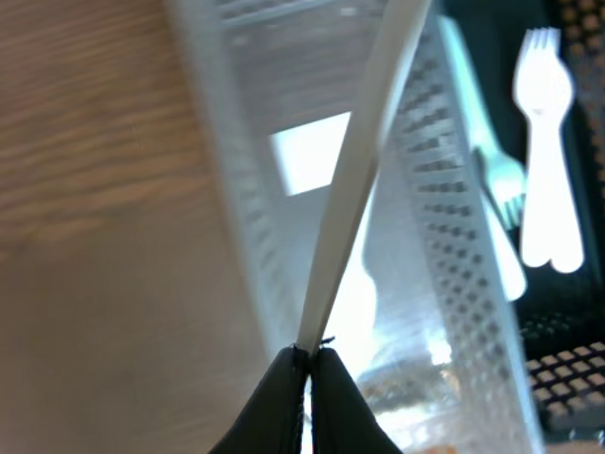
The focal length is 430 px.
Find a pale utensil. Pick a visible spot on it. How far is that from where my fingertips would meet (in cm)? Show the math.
Where the fingertips would meet: pixel (299, 370), depth: about 9.5 cm
Pale utensil: pixel (544, 89), depth: about 28.8 cm
Forward = object depth - fingertip depth = 28.8 - 9.5 = 19.3 cm
Right of the fingertips: about 16.6 cm
Down from the fingertips: about -12.3 cm
Total distance = sqrt(forward^2 + right^2 + down^2) = sqrt(19.3^2 + 16.6^2 + (-12.3)^2) = 28.3 cm
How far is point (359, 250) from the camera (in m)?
0.308
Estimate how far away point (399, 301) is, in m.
0.311
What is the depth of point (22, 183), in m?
0.300
